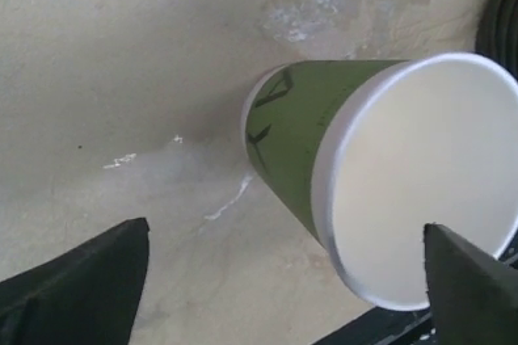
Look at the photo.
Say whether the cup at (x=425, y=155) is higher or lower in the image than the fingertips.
Higher.
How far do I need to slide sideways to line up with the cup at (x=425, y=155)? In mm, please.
57 mm right.
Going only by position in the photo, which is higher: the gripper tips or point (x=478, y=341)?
The gripper tips.
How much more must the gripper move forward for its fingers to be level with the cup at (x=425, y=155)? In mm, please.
Approx. 63 mm.
